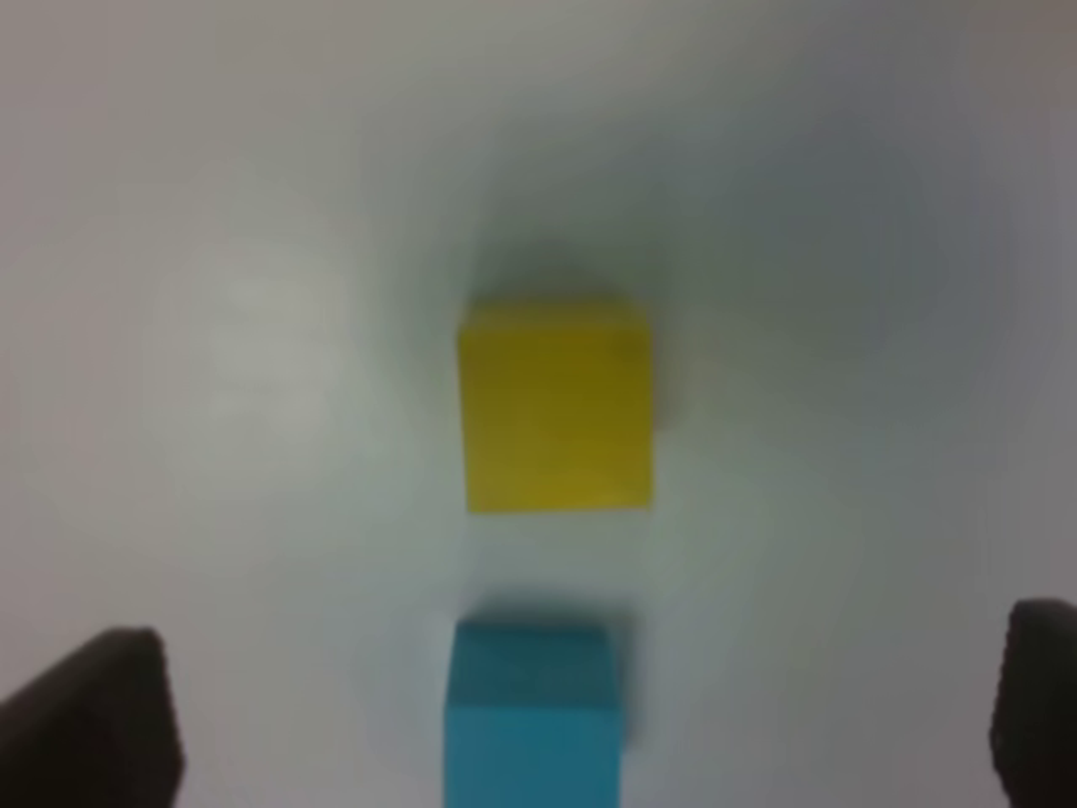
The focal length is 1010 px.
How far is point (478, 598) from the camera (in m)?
0.263
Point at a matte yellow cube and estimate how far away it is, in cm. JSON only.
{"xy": [556, 374], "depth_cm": 21.1}
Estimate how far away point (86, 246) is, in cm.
24.1
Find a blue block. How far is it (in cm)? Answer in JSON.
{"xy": [532, 706], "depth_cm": 23.2}
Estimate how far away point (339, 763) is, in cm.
27.2
